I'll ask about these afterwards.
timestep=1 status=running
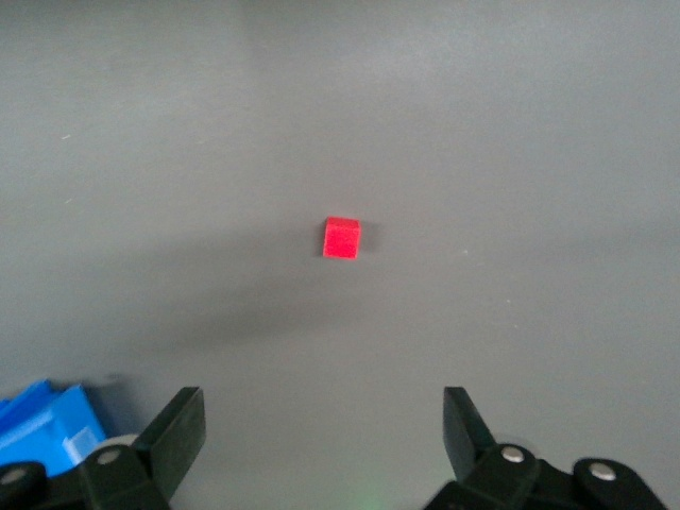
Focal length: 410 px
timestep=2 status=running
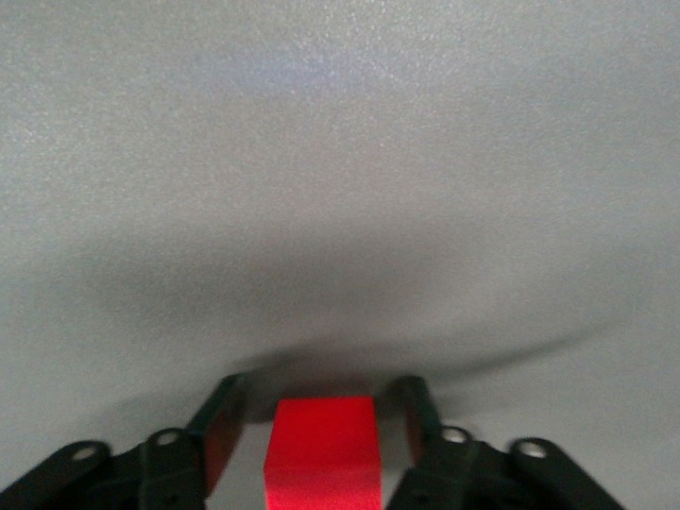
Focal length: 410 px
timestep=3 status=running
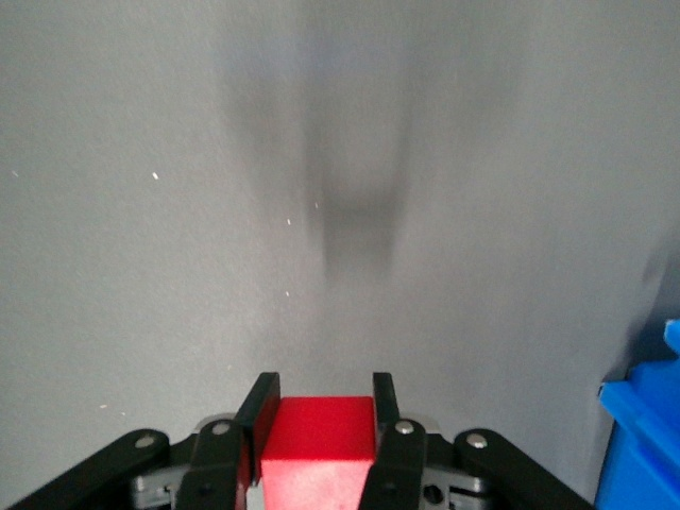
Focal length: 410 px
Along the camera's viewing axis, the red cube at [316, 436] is 12.8 centimetres out.
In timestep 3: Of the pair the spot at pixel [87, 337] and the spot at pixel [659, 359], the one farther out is the spot at pixel [659, 359].
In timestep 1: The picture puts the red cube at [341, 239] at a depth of 44.3 centimetres.
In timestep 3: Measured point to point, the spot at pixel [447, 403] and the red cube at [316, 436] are 17.4 centimetres apart.
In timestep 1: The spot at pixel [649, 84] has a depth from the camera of 42.1 centimetres.
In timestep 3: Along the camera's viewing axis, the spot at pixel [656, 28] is 20.9 centimetres out.
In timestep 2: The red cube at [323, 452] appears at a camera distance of 11.7 centimetres.
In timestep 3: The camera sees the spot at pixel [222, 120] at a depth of 20.0 centimetres.
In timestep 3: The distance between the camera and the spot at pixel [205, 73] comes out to 19.2 centimetres.
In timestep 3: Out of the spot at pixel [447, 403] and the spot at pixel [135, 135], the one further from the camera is the spot at pixel [447, 403].
